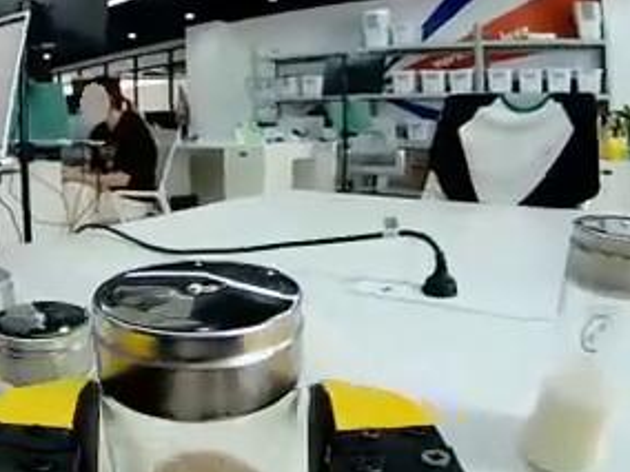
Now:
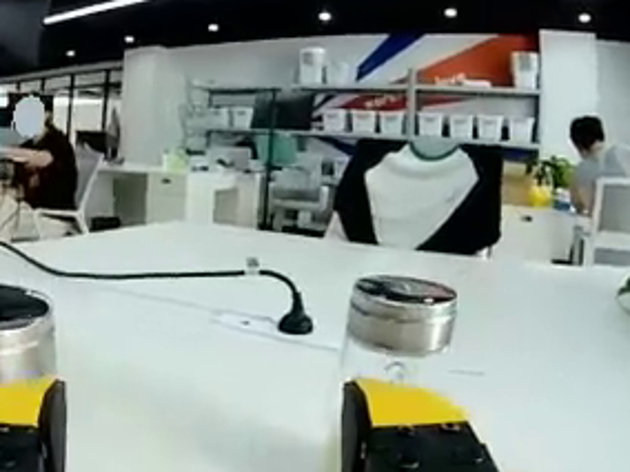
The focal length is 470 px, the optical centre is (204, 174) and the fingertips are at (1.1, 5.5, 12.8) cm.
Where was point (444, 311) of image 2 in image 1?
out of view
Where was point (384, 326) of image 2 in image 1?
[610, 265]
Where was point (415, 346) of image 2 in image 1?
out of view
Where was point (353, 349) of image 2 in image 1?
[574, 293]
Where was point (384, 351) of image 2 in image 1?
[608, 293]
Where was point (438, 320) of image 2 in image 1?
out of view
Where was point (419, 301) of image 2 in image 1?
out of view
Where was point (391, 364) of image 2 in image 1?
[599, 313]
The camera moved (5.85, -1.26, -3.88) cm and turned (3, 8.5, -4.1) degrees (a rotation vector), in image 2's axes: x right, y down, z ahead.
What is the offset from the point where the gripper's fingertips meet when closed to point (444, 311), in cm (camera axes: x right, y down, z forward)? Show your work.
In image 1: out of view, so can't triangulate
Depth ≈ 18.3 cm
Right of the camera ≈ 10.7 cm
Down from the camera ≈ 6.1 cm
From the fingertips = (right, down, depth) - fingertips = (10.7, 6.1, 18.3) - (1.1, 5.5, 12.8) = (9.6, 0.6, 5.5) cm
Between the fingers? no
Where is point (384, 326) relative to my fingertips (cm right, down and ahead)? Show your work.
In image 1: (610, 265)
Lens distortion: too large to triangulate
Depth ≈ 18.9 cm
Right of the camera ≈ 8.0 cm
Down from the camera ≈ 6.8 cm
From the fingertips = (right, down, depth) - fingertips = (8.0, 6.8, 18.9) - (1.1, 5.5, 12.8) = (6.9, 1.3, 6.1) cm
Between the fingers? no
